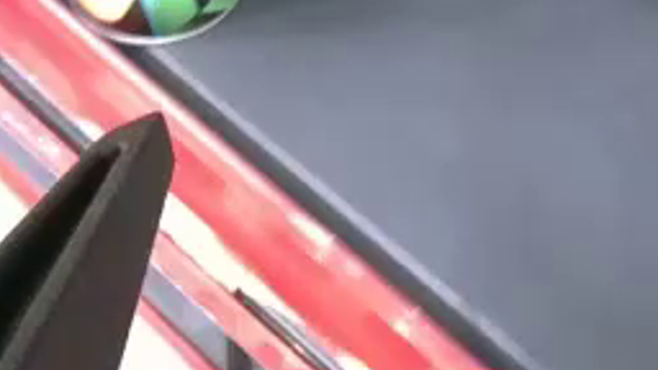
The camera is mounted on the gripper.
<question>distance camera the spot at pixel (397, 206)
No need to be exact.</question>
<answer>That's 10 inches.</answer>
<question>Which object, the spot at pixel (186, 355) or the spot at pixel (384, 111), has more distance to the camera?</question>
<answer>The more distant is the spot at pixel (186, 355).</answer>
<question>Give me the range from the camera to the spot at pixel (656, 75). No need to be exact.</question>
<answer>Close to 11 inches.</answer>
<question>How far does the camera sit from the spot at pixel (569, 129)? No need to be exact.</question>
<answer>Estimated at 11 inches.</answer>
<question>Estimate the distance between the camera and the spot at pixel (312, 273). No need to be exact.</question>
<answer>About 11 inches.</answer>
